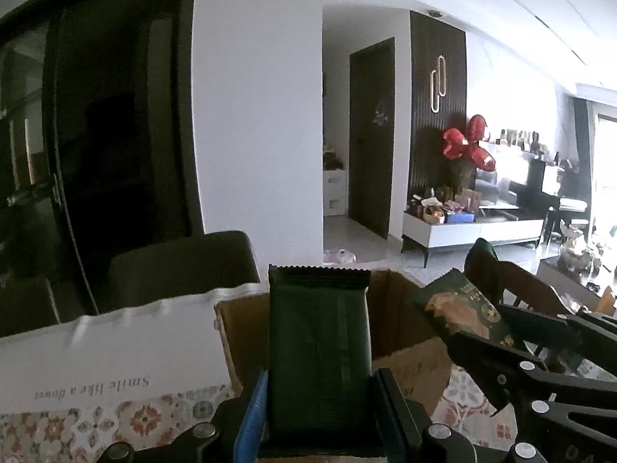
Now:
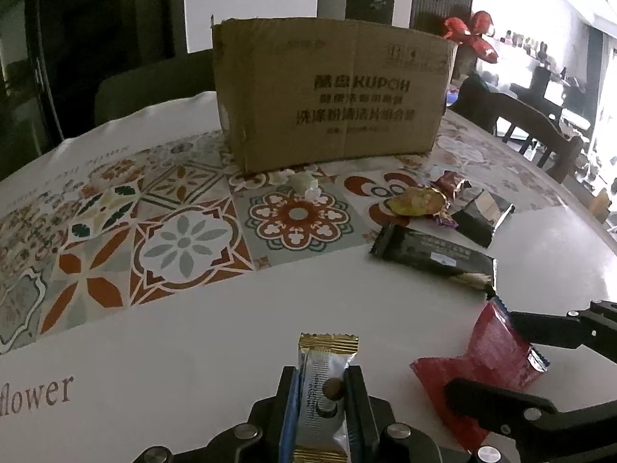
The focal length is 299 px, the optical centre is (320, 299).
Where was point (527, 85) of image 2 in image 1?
[524, 181]
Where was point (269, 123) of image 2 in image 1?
hidden
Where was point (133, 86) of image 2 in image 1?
[145, 270]
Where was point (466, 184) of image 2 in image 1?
out of view
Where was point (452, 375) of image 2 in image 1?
out of view
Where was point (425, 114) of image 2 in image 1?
[428, 398]
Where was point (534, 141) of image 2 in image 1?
hidden
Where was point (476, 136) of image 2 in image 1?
hidden
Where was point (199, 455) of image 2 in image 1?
on the gripper
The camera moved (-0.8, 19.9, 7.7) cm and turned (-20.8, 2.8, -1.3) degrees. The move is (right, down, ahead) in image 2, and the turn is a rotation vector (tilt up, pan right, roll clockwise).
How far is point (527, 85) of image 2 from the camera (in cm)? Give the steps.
In image 1: (524, 181)
Lens distortion: too large to triangulate
Depth ≈ 215.2 cm
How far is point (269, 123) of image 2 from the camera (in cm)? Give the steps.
In image 1: hidden, so can't triangulate
Depth ≈ 22.2 cm
